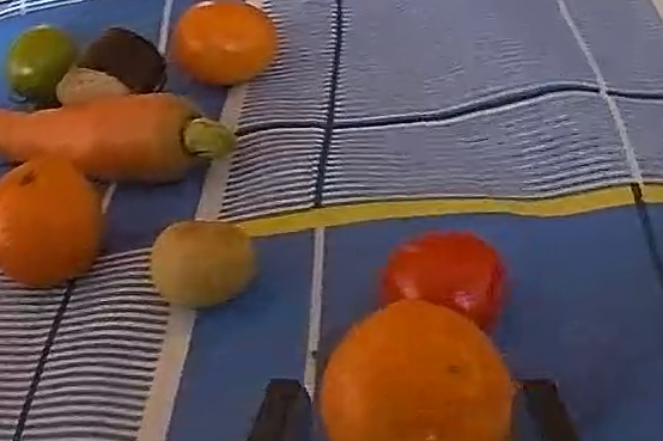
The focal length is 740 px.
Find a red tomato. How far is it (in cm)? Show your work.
Position in the image: (456, 273)
Edges: (388, 260), (505, 287)
Size in the image = sqrt((505 - 388)^2 + (287 - 260)^2) = 120 px
Actual size: about 2.9 cm
Depth = focal length * actual size / size in the image = 740 * 2.9 / 120 = 17.9 cm
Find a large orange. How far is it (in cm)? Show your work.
Position in the image: (415, 391)
Edges: (330, 440), (500, 355)
Size in the image = sqrt((500 - 330)^2 + (440 - 355)^2) = 190 px
Actual size: about 3.9 cm
Depth = focal length * actual size / size in the image = 740 * 3.9 / 190 = 15.2 cm
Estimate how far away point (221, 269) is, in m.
0.19
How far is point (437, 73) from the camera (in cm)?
26.2
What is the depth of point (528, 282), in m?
0.19
